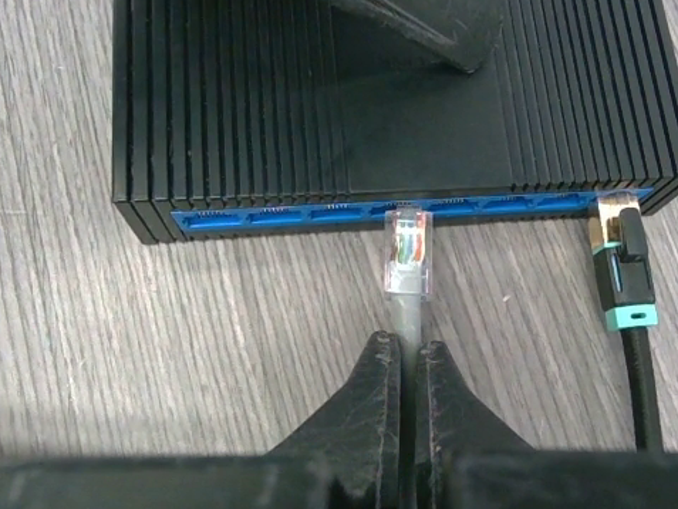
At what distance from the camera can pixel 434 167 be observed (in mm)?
140

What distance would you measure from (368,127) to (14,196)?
0.090 meters

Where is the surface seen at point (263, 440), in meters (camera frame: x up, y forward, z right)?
(-0.044, 0.149, -0.017)

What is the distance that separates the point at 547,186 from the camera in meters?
0.143

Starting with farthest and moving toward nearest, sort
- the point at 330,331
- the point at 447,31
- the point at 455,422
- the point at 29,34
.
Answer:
1. the point at 29,34
2. the point at 330,331
3. the point at 447,31
4. the point at 455,422

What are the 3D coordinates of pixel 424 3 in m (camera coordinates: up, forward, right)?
(0.052, 0.129, 0.018)

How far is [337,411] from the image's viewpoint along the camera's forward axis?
0.096 m

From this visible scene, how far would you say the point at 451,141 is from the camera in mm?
142

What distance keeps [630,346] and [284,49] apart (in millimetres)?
111

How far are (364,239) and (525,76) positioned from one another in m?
0.058

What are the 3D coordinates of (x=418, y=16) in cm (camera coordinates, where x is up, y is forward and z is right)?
(5.0, 12.9, 1.7)

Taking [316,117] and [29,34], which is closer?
[316,117]

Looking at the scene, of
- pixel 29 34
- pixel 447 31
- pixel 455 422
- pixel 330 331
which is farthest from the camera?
pixel 29 34

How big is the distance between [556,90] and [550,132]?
0.038 ft

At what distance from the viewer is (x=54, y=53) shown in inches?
6.92

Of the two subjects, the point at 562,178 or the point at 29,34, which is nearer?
the point at 562,178

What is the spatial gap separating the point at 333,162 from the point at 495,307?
5.8 cm

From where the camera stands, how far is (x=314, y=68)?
14.7 centimetres

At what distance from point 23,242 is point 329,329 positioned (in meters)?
0.077

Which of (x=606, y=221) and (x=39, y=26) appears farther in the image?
(x=39, y=26)

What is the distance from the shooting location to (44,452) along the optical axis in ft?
0.483

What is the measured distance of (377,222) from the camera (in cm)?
15.8

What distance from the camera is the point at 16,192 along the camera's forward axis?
0.165m
